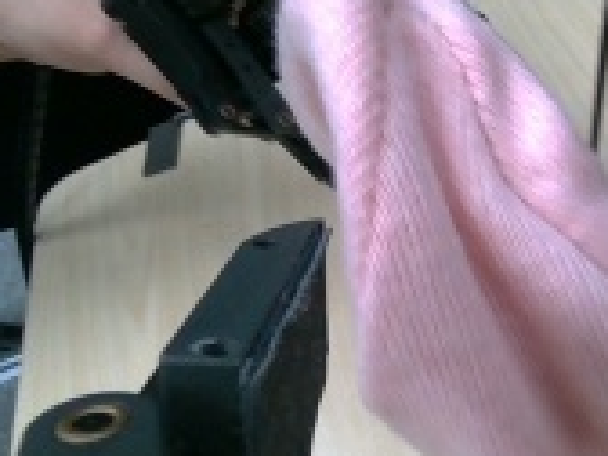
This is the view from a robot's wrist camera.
Answer this for the image: the spot at pixel <1, 9> closer to the camera than the spot at pixel <367, 139>? Write 1 for yes and 0 for no.
Answer:
0
The spot at pixel <190, 19> and the cloth near <486, 150>: which one is nearer to the camera?
Answer:
cloth near <486, 150>
How far back from the lens is the spot at pixel <428, 41>? I need it in metres.
Answer:
0.146
Report the depth value at the spot at pixel <124, 52>. I need it in metres.
Answer:
0.330
Distance from the spot at pixel <428, 41> to the spot at pixel <1, 9>? I need it in metres.
Answer:
0.259
Estimate, in the real 3D scene, the distance from the cloth near <486, 150> to the spot at pixel <548, 190>. I need it in metres.
Answer:
0.014
If I'm looking through this camera, how far away is the spot at pixel <548, 190>? I need it in metres.
Answer:
0.142
What's the distance from my viewpoint to the spot at pixel <106, 193>? I need it in metres.
Answer:
0.500
